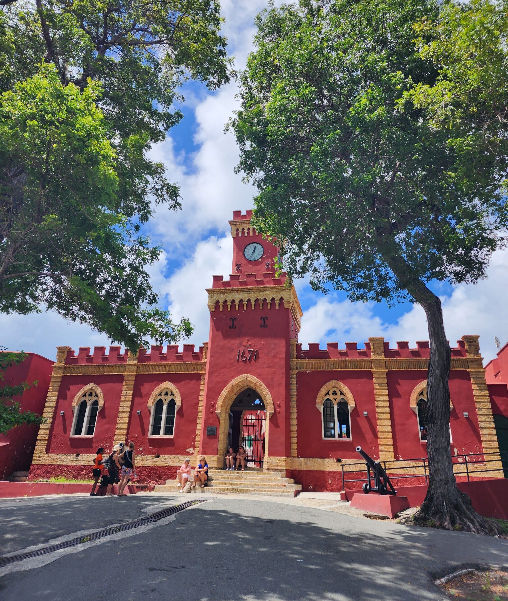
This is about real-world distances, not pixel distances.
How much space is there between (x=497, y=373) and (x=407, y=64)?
672 inches

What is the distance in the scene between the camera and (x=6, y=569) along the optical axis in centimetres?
419

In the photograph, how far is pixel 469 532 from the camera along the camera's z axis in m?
8.59

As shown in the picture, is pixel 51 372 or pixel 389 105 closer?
pixel 389 105

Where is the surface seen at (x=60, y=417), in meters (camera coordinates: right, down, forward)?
(-10.19, 6.19, 19.47)

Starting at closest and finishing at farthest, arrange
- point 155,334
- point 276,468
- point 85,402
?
point 155,334 → point 276,468 → point 85,402

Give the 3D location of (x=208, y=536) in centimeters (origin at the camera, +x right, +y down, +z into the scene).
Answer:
(-72, 374, 585)

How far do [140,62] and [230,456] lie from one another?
15.6 metres

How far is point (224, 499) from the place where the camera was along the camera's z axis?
10.6 meters

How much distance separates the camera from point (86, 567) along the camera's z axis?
4.21 m

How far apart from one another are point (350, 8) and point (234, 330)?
44.0ft

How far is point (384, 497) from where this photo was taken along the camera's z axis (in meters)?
9.67

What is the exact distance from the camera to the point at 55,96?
291 inches

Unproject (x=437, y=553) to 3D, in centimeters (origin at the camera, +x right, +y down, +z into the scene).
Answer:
(296, 409, 598)

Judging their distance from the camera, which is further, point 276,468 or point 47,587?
point 276,468

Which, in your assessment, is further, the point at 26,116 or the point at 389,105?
the point at 389,105

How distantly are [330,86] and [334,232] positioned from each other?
418 centimetres

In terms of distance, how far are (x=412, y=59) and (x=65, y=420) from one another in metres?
21.3

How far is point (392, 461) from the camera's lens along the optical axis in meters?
15.5

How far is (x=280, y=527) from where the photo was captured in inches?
270

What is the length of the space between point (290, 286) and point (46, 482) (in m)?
14.5

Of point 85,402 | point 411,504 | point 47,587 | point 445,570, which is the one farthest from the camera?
point 85,402

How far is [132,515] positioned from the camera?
7426 mm
